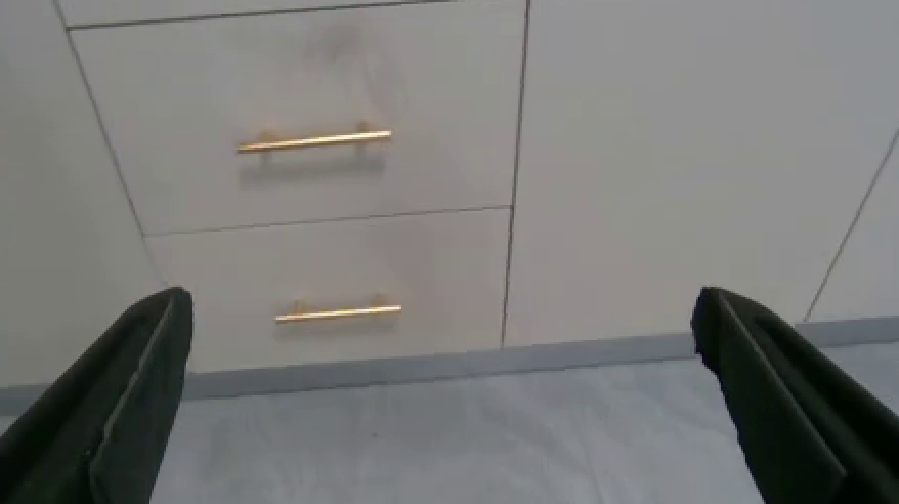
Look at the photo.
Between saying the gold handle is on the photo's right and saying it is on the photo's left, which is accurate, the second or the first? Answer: the second
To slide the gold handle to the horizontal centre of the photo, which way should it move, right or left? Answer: right
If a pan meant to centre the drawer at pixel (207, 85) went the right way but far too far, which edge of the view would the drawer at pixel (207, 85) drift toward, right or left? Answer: right
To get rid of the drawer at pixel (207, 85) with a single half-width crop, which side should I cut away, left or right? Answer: left
